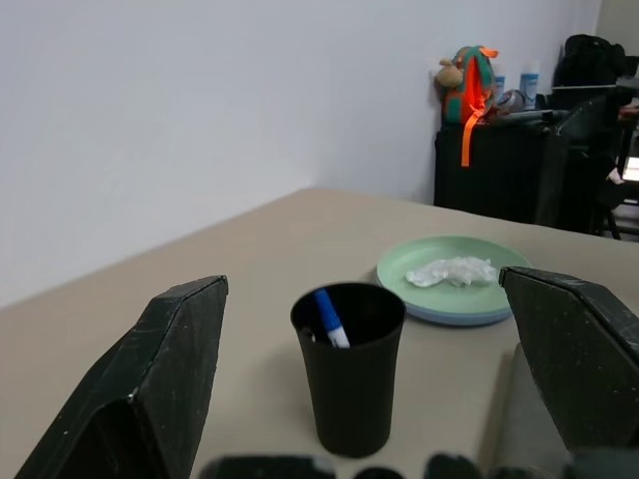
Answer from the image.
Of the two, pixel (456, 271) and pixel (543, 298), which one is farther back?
Pixel (456, 271)
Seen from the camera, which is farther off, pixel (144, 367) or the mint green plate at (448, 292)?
The mint green plate at (448, 292)
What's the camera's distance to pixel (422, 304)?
Approx. 46.9 centimetres
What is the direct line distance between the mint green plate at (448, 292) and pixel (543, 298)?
Approx. 41.7 centimetres
